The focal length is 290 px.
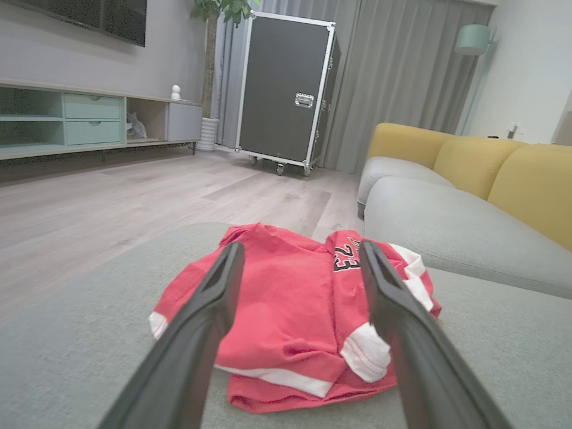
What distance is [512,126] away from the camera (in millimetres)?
2006

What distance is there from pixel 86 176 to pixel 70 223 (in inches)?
28.31

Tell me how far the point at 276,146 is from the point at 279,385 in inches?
102.42

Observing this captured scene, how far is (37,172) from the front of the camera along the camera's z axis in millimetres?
1737

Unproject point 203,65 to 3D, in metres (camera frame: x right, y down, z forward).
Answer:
(-0.907, -1.653, 3.319)

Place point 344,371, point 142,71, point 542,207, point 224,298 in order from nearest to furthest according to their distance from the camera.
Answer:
point 224,298 → point 344,371 → point 542,207 → point 142,71

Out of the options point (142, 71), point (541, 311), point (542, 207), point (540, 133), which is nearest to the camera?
point (541, 311)

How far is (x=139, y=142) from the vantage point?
7.381 feet

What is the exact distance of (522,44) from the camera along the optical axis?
2.132 m

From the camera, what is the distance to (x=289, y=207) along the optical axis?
188.0cm

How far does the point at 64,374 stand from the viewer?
21.0cm

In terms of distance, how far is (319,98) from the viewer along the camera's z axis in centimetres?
249.9

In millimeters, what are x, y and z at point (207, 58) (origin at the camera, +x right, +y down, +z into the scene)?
(-807, -1605, 3086)

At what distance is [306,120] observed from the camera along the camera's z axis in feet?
8.427

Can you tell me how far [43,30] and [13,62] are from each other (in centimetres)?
27.1

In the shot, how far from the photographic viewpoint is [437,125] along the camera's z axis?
3299 millimetres

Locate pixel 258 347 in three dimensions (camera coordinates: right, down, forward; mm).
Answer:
(-19, 95, 204)

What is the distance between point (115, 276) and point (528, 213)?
143.8 cm

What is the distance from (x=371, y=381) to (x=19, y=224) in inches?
56.20

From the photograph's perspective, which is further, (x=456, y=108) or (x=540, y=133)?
(x=456, y=108)

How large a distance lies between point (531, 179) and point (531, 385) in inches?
51.02

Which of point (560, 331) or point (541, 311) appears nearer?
point (560, 331)

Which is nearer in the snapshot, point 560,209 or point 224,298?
point 224,298
